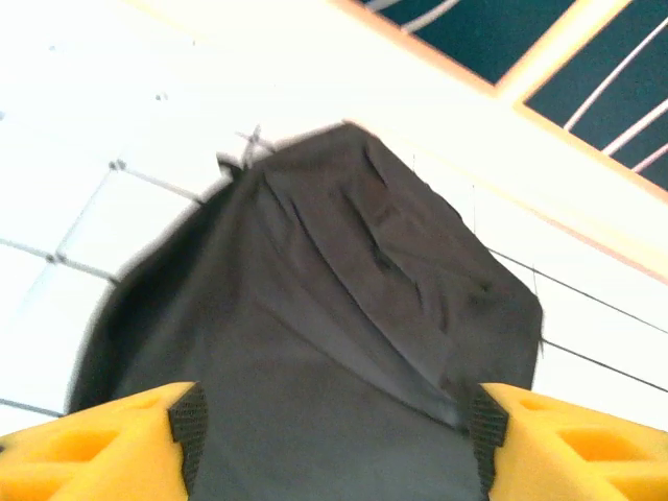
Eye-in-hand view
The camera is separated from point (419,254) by 37.2 cm.
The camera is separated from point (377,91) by 52.6 cm.
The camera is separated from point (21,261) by 29.6 cm.
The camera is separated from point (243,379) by 25.7 cm.
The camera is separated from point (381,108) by 54.4 cm.
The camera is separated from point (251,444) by 24.8 cm.
